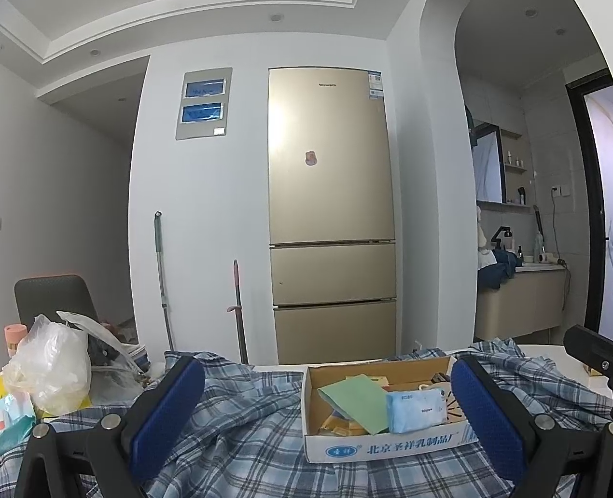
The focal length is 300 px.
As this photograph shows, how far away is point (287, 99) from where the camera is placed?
1.19 metres

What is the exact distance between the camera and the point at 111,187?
311.9 cm

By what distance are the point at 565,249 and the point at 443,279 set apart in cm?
120.7

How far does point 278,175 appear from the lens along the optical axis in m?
1.19

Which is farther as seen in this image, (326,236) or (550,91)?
(550,91)

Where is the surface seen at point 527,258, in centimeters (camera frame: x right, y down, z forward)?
(160.7, 4.1, 173.4)

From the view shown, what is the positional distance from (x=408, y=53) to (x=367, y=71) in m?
0.54

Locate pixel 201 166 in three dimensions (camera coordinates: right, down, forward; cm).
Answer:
(-63.2, -49.8, 166.1)

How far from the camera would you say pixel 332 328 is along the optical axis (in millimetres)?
1204

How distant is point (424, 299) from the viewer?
1.48 m

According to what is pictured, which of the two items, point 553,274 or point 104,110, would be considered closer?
point 553,274

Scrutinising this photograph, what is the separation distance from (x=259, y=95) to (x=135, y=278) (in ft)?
4.50

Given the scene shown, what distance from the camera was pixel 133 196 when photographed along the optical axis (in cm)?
163.2

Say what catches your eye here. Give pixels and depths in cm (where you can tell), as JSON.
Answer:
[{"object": "blue tissue pack", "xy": [413, 409], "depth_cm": 24.4}, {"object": "open cardboard box", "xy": [377, 448], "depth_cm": 24.4}, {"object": "blue plaid shirt", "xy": [280, 486], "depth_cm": 21.8}, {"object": "gold fridge", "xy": [331, 215], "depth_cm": 120.3}, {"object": "green cloth", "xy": [357, 400], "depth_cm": 29.9}, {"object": "clear plastic bag", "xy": [51, 368]}]

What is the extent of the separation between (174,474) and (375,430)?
208mm

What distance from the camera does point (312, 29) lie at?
166.9 cm

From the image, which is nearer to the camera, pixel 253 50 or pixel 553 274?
pixel 553 274

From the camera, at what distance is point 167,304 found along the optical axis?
64.90 inches
